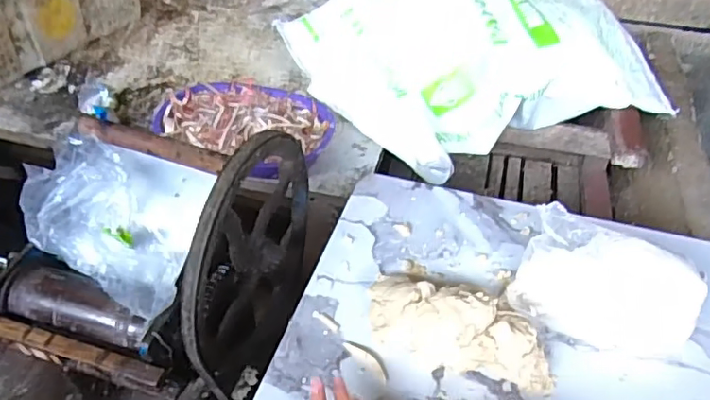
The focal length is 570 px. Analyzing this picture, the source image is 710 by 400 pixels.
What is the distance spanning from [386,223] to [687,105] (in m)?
0.91

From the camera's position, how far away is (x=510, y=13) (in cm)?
104.2

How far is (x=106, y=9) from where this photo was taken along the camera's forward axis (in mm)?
1318

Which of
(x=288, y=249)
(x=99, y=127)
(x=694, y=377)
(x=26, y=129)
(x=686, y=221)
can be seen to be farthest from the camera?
(x=26, y=129)

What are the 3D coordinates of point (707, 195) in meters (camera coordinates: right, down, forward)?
(0.640, -0.008, 1.000)

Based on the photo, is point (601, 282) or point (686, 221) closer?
point (601, 282)

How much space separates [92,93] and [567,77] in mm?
876

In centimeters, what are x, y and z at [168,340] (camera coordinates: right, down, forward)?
(-16.9, 13.0, 52.0)

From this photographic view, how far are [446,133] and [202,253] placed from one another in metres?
0.65

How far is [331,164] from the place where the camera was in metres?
1.04

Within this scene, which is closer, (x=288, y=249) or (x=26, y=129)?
(x=288, y=249)

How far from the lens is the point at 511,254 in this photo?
0.61m

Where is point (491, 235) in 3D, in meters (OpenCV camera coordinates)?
(0.154, 0.041, 0.629)

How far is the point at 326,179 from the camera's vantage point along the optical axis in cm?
101.8

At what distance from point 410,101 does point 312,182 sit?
0.23m

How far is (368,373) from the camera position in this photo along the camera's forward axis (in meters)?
0.50

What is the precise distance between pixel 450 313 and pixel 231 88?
2.430 ft

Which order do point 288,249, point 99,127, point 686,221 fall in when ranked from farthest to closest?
point 686,221 → point 288,249 → point 99,127

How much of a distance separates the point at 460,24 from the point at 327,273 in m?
0.64

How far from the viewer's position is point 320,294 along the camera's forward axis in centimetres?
57.1

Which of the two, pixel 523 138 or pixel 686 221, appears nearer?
pixel 686 221

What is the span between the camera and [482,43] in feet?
3.38

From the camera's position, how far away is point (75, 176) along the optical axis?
0.56 metres
